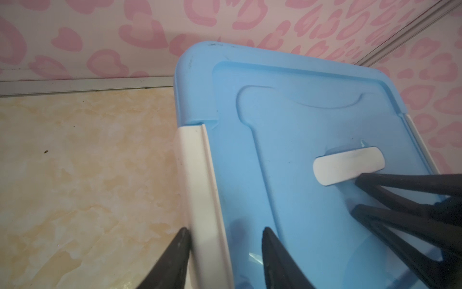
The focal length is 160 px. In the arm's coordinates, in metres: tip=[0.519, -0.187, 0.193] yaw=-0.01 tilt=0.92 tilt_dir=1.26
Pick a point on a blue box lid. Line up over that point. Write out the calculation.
Blue box lid: pixel (284, 108)
Where the gripper would land: (223, 237)
Error right in the picture ≈ 0.059 m
Error up in the picture ≈ 0.095 m
Picture right, in the arm's axes = (cos(yaw), sin(yaw)) = (cos(-0.01), sin(-0.01)) = (1.000, -0.010)
Picture up, in the arm's axes = (-sin(yaw), cos(yaw)) = (0.010, 1.000)
Move = error right × picture right + error up × picture up = 0.059 × (1.000, -0.010) + 0.095 × (0.010, 1.000) = (0.060, 0.094) m
Goal = tip + move = (0.519, -0.187) + (0.060, 0.094) = (0.579, -0.093) m
Length of the move = √(0.060² + 0.094²) = 0.112 m
Already lined up (within 0.02 m)? 0.112 ≥ 0.02, so no
